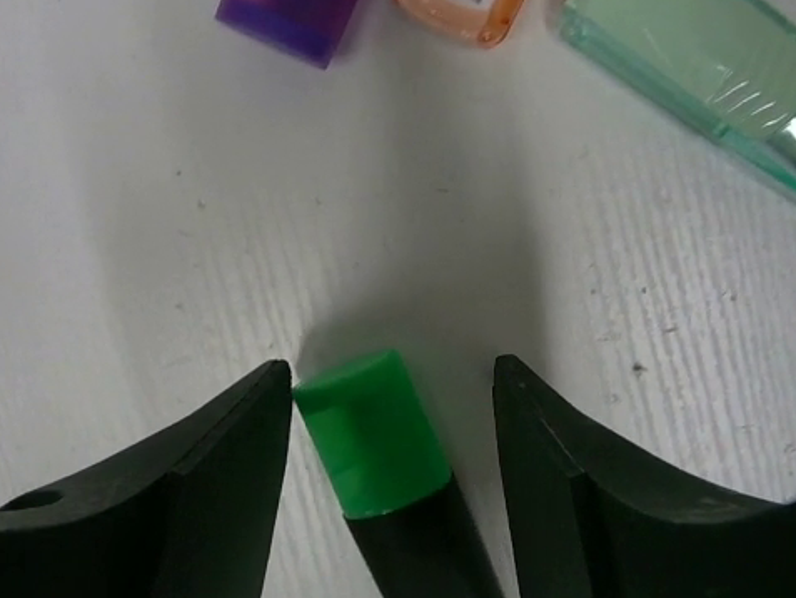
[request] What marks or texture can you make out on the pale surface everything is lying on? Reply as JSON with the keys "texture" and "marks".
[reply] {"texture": "faint fine lines", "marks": "small dark specks"}
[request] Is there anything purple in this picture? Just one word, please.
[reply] Yes
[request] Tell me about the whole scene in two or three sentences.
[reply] Two dark gripper fingers reach in from the bottom, on either side of a black object with a bright green end. They are over a pale, whitish surface. Along the top edge, parts of a purple object, an orange see-through object and a greenish see-through object are visible.
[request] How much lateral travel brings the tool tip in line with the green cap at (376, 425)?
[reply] Left 0.3 cm
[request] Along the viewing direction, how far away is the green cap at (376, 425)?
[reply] Around 14.0 cm
